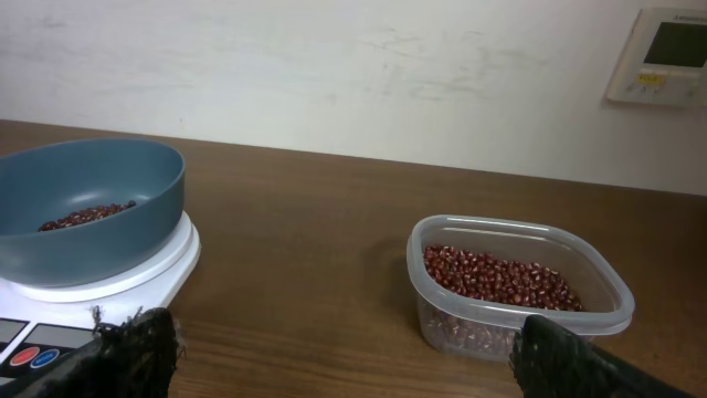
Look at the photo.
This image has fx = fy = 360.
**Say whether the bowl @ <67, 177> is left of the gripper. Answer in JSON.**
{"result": true}

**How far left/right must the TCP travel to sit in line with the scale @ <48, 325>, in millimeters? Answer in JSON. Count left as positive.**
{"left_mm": 222}

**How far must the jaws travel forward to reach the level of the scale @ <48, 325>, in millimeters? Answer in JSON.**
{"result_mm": 124}

